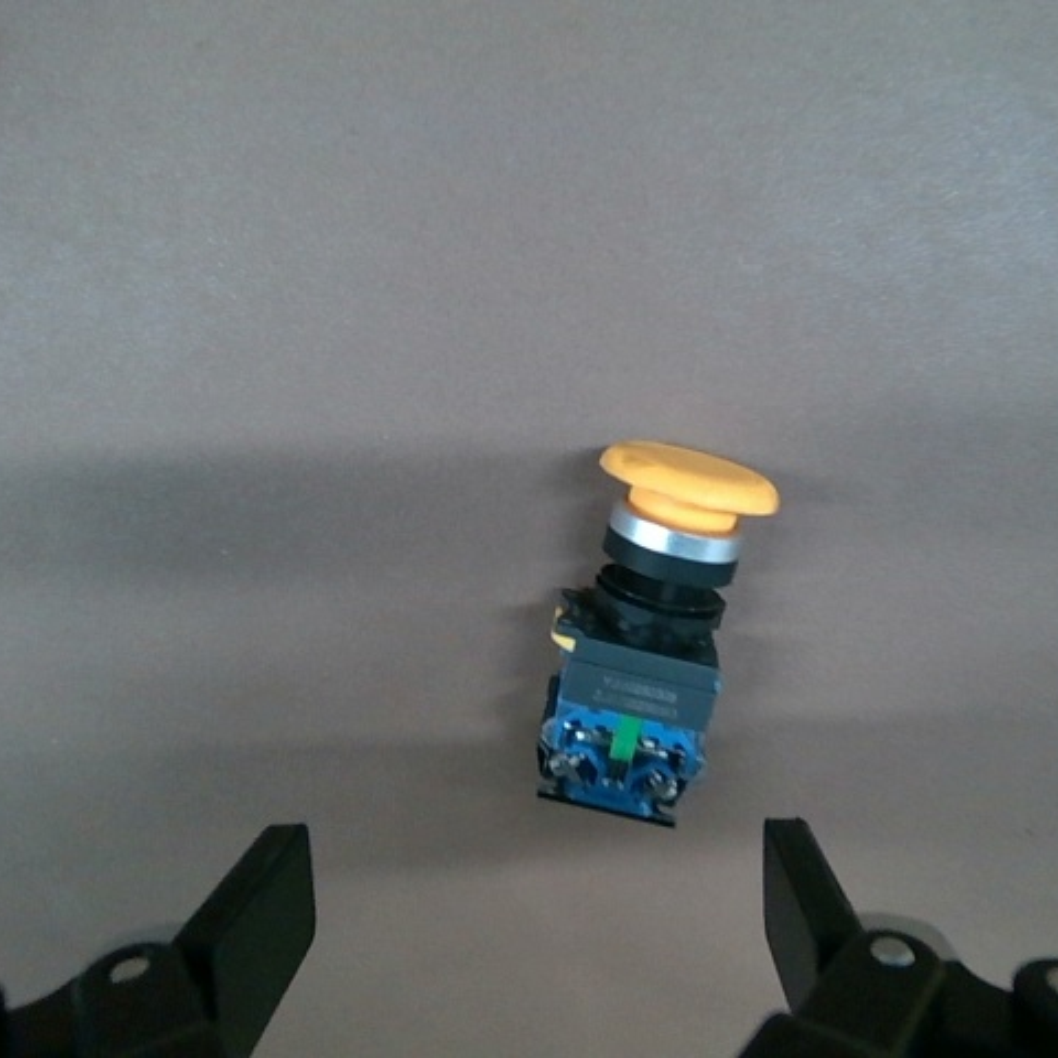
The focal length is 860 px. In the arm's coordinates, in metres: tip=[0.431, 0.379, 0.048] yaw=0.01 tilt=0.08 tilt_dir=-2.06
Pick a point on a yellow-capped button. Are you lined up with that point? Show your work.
Yellow-capped button: pixel (688, 490)
Going straight down, the gripper lands at: (547, 782)
Error right in the picture ≈ 0.030 m
Error up in the picture ≈ 0.066 m
Picture right, in the arm's axes = (cos(yaw), sin(yaw)) = (cos(0.01), sin(0.01)) = (1.000, 0.010)
Picture up, in the arm's axes = (-sin(yaw), cos(yaw)) = (-0.010, 1.000)
Move = error right × picture right + error up × picture up = 0.030 × (1.000, 0.010) + 0.066 × (-0.010, 1.000) = (0.029, 0.066) m
Goal = tip + move = (0.431, 0.379) + (0.029, 0.066) = (0.460, 0.445) m
Distance to move = √(0.029² + 0.066²) = 0.072 m
Lined up (within 0.02 m)? 0.072 ≥ 0.02, so no
